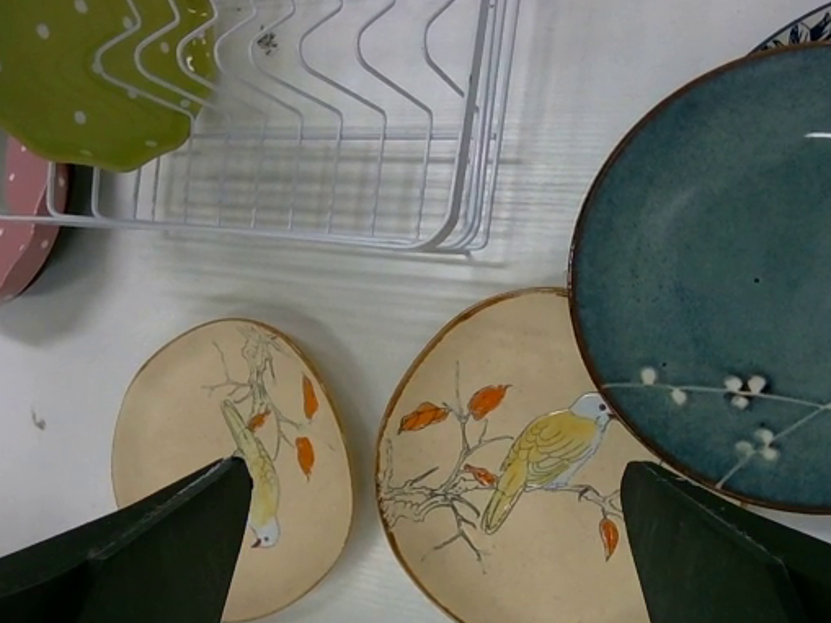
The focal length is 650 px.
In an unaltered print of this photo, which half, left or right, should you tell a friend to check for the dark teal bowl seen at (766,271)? right
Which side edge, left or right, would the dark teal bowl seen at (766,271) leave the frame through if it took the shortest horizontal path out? right
